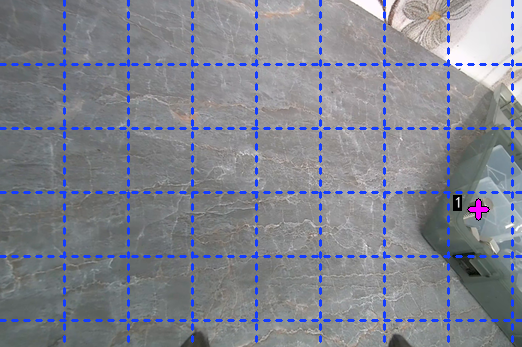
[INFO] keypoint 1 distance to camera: 24.9 cm
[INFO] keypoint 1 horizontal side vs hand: right
